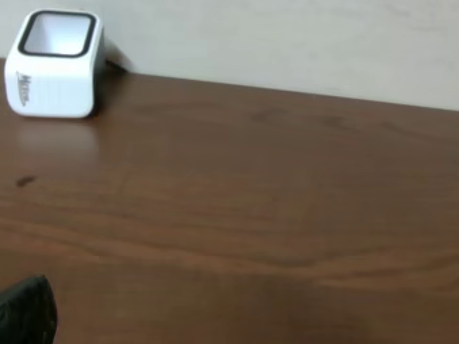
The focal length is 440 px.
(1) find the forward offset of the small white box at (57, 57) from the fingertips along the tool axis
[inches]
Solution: About 15 in.
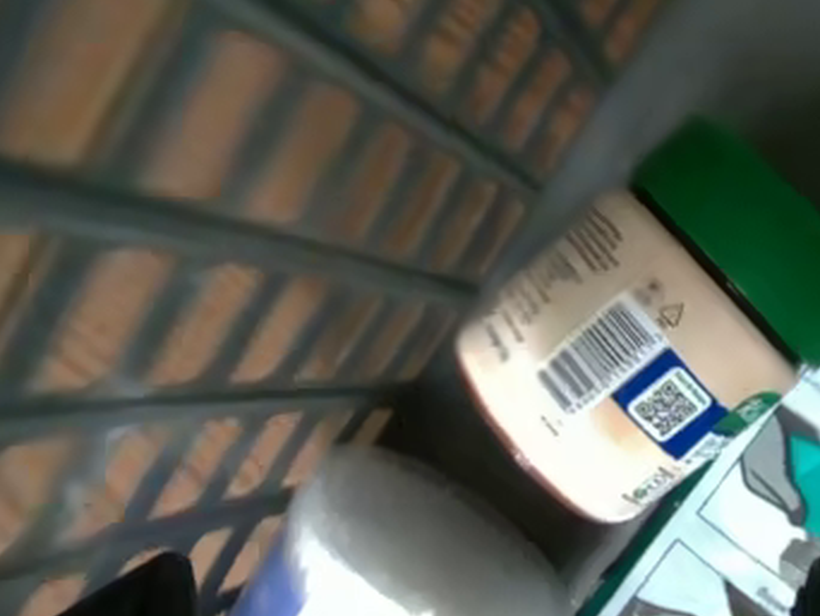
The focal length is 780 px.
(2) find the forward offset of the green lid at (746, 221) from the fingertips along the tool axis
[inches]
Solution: About 3 in.
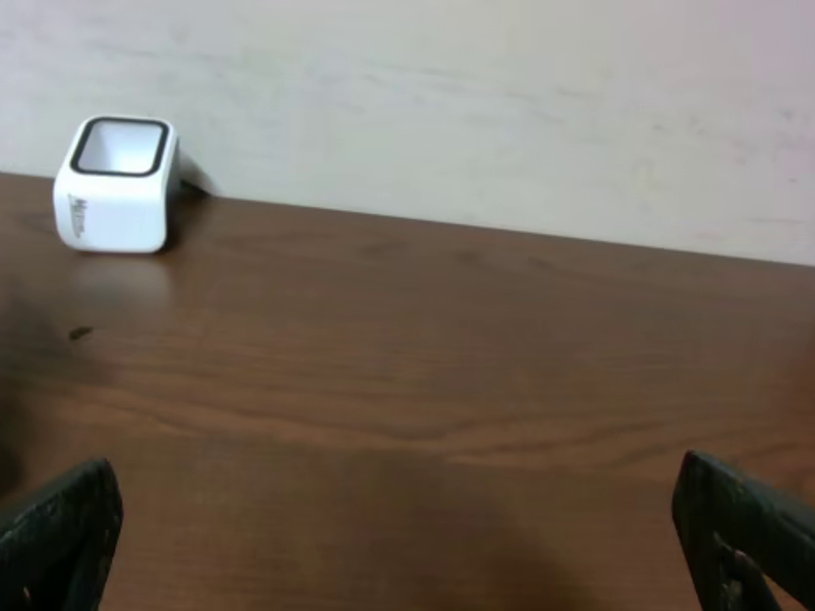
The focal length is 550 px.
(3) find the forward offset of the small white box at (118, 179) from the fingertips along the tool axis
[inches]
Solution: About 15 in.
